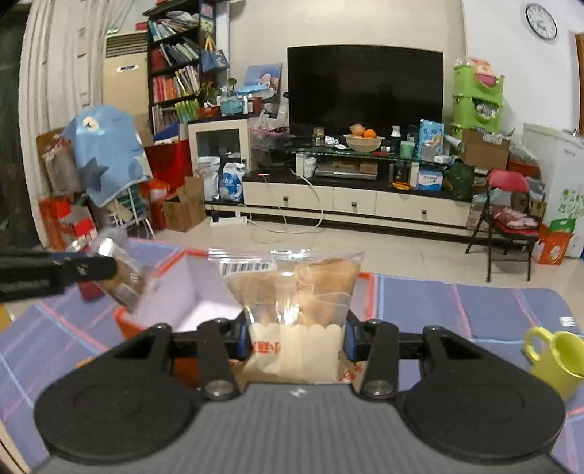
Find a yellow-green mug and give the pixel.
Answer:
(554, 357)

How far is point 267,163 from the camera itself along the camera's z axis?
5.981ft

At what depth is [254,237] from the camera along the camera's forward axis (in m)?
1.573

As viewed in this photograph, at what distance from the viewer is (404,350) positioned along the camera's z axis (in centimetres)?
8.7

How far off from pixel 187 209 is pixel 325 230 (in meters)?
0.885

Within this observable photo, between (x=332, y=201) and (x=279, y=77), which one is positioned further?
(x=279, y=77)

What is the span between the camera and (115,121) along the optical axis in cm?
126.4

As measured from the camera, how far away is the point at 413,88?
140.5 centimetres

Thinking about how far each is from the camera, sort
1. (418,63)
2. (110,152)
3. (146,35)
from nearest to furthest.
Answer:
(110,152)
(418,63)
(146,35)

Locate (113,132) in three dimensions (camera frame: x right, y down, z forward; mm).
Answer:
(-1129, -661, 1239)

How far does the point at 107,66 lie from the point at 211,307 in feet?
8.269

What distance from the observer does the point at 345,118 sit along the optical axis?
1.633m

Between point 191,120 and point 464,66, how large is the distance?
6.435 ft

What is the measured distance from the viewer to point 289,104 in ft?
5.622

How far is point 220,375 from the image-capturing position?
0.061 meters

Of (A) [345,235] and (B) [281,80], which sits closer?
(A) [345,235]

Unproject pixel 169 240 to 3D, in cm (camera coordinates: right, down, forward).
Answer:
(-81.9, -1.1, 155.0)

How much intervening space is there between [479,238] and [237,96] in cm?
181.2
